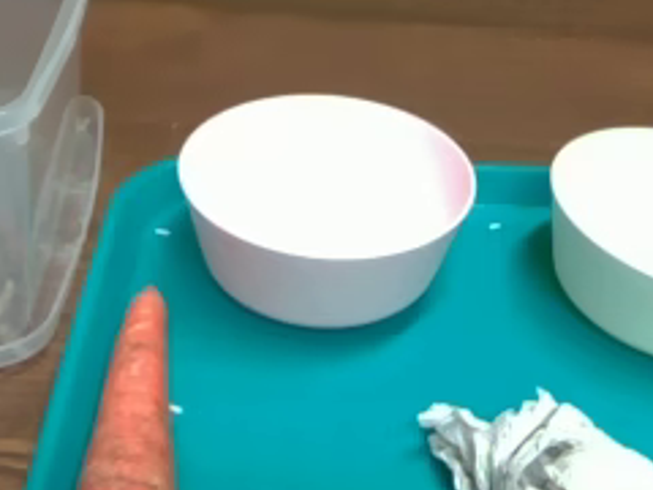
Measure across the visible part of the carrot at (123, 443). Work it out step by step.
True size ≈ 2.4 cm
Edges: (91, 443), (172, 443)
Size in the image = 172 − 91 = 81 px
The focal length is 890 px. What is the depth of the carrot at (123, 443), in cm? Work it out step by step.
Distance = focal length × true size / size in the image = 890 × 2.4 / 81 = 26.4 cm
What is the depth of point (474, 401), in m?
0.319
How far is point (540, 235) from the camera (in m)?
0.407
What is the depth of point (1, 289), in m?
0.306
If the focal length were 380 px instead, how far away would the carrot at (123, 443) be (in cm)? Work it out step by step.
Distance = focal length × true size / size in the image = 380 × 2.4 / 81 = 11.3 cm
